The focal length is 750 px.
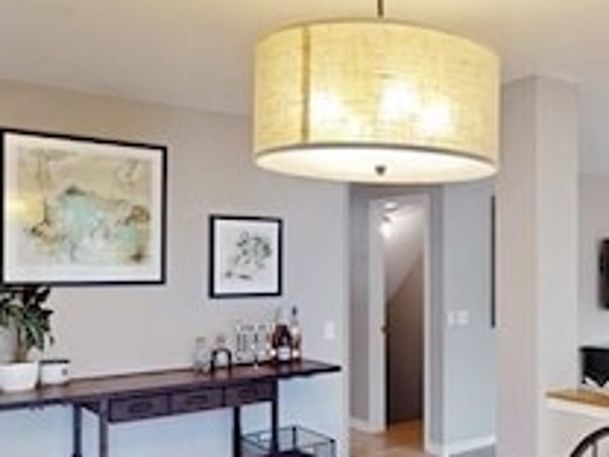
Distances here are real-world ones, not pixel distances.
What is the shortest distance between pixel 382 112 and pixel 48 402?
2.42 metres

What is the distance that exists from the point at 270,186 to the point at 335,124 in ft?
9.57

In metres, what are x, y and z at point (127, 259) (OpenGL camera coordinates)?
(-0.81, -0.17, -4.06)

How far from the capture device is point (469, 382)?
583 cm

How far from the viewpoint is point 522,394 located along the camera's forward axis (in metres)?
3.16

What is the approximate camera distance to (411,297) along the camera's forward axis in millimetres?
7319

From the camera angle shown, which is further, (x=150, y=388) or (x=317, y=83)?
(x=150, y=388)

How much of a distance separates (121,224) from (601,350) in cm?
428

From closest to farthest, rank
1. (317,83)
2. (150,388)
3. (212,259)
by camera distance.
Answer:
1. (317,83)
2. (150,388)
3. (212,259)

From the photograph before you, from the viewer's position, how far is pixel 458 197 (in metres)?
5.86

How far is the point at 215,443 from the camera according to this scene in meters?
4.29

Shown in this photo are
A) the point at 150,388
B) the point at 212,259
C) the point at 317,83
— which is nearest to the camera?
the point at 317,83

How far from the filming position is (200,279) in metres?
4.27

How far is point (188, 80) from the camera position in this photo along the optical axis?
3697 millimetres

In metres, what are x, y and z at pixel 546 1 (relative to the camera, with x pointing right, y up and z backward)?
(0.79, 0.74, -2.38)

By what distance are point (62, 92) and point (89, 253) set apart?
765 millimetres

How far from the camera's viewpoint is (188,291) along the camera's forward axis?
4239 millimetres

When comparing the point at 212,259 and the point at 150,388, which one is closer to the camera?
the point at 150,388

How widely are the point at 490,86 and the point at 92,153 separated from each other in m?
2.74

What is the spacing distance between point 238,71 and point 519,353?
1734 mm

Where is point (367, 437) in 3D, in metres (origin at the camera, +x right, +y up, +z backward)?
(0.57, -1.77, -6.30)

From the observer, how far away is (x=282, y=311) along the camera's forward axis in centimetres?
446
